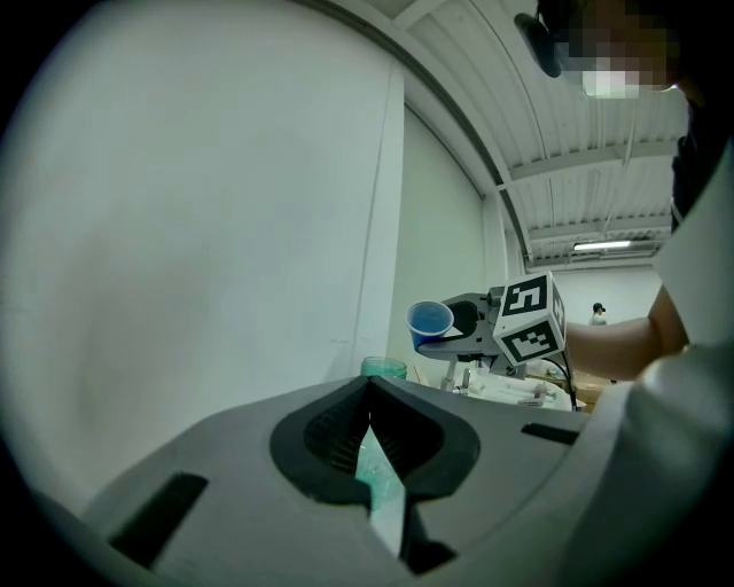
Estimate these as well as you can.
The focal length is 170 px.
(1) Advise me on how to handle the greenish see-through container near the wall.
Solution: Grip it gently by its sides and keep it upright, since it may be breakable or slippery.
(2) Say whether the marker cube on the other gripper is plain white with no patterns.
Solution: No, its visible faces carry black-and-white square patterns.
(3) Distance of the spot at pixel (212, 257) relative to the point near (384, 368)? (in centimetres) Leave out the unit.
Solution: 28.9
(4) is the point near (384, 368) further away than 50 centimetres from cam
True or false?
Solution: false
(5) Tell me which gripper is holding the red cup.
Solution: The cup being held is blue, not red, and it's in the other gripper, the one with the black-and-white marker cube.
